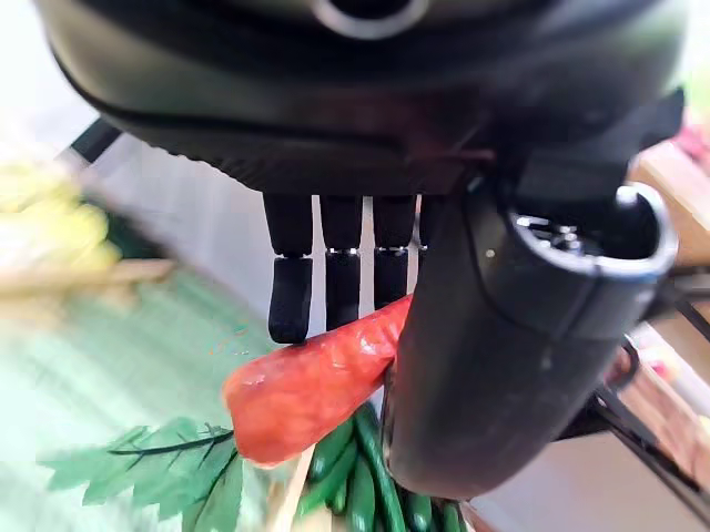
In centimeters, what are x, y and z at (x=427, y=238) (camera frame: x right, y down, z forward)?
(2.3, -1.7, 13.8)

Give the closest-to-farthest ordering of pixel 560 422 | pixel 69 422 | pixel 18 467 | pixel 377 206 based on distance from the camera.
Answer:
pixel 560 422, pixel 377 206, pixel 18 467, pixel 69 422

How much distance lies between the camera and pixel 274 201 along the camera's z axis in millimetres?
136

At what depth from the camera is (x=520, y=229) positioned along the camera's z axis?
0.05 m

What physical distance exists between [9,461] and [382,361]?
0.933 feet

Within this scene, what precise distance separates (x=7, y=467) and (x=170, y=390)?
164 millimetres

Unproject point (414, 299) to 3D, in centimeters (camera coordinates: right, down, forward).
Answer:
(0.9, 0.4, 7.3)

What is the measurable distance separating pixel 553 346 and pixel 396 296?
10.9cm

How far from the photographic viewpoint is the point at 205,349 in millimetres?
499

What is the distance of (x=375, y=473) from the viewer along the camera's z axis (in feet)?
1.71

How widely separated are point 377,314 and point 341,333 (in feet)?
0.06

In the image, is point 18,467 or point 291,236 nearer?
point 291,236

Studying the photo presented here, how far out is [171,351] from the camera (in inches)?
17.51

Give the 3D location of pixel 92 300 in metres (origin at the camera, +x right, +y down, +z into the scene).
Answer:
(-0.361, 0.027, 0.437)

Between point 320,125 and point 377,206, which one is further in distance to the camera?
point 377,206

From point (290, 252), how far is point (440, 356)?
106 mm

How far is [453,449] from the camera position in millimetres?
74

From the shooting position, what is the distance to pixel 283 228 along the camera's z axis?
145 mm

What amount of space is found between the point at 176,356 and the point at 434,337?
1.548 ft

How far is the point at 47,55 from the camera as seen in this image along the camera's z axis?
30.24 inches

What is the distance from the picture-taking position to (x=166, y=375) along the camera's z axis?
1.322 ft

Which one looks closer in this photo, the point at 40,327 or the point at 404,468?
the point at 404,468

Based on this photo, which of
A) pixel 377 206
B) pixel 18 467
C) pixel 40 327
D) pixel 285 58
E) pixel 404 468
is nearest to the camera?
pixel 285 58
